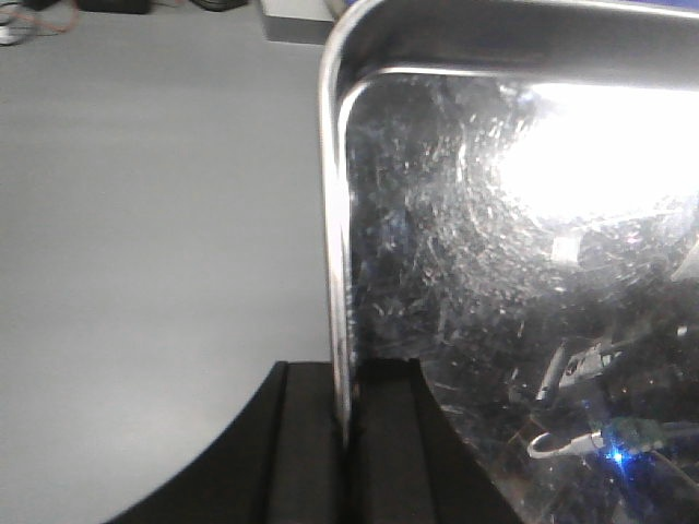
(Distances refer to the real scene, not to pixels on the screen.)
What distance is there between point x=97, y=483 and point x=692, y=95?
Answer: As the crow flies, point x=97, y=483 to point x=692, y=95 is 1240 mm.
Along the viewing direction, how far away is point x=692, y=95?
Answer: The camera depth at point x=692, y=95 is 178 mm.
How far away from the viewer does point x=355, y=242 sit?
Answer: In camera coordinates, point x=355, y=242 has a depth of 156 mm.
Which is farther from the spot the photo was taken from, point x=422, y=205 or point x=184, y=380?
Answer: Comparing point x=422, y=205 with point x=184, y=380, the object at greater depth is point x=184, y=380.
